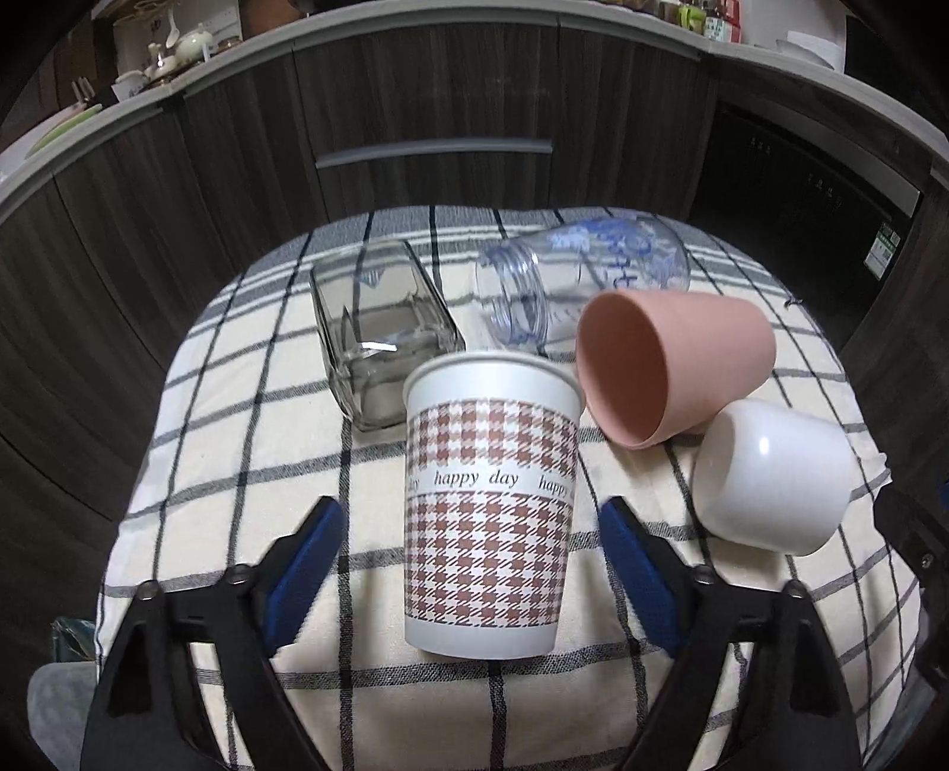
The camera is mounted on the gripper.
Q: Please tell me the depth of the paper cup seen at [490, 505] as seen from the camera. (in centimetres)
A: About 9.9 centimetres
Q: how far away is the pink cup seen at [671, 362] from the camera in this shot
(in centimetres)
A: About 12.2 centimetres
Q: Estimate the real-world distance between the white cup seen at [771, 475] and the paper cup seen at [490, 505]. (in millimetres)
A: About 110 millimetres
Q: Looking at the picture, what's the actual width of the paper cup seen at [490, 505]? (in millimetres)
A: About 54 millimetres
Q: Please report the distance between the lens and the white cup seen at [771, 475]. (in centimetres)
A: About 10.1 centimetres
